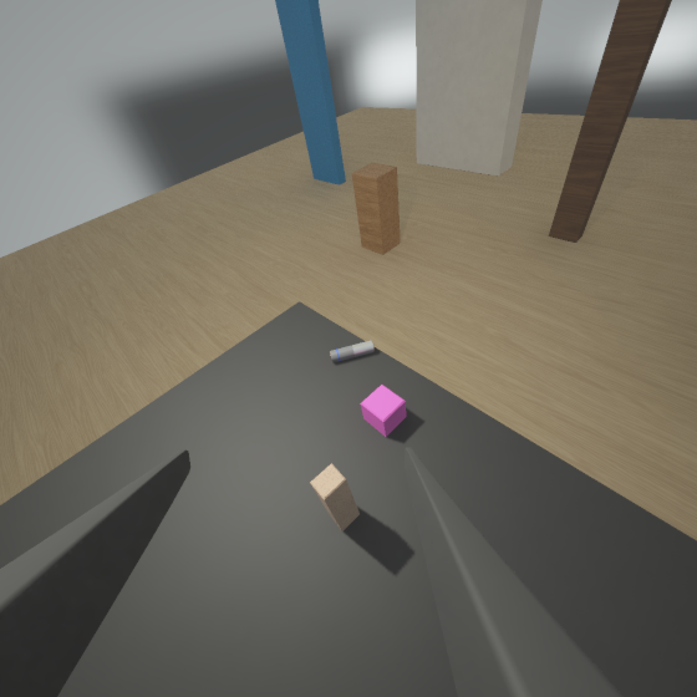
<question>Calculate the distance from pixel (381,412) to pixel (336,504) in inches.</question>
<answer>3.7 inches</answer>
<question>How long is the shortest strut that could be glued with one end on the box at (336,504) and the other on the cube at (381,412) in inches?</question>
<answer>2.6 inches</answer>
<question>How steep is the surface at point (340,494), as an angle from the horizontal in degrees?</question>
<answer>89 degrees</answer>
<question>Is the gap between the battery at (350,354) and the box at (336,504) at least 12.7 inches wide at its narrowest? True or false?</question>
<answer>false</answer>
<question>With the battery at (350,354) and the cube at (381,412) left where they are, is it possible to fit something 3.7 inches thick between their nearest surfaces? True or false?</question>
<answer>false</answer>
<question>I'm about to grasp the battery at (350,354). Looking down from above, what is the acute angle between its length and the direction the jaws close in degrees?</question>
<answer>11 degrees</answer>
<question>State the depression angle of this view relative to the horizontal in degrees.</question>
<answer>46 degrees</answer>
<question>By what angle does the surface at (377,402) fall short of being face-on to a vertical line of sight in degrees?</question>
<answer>0 degrees</answer>
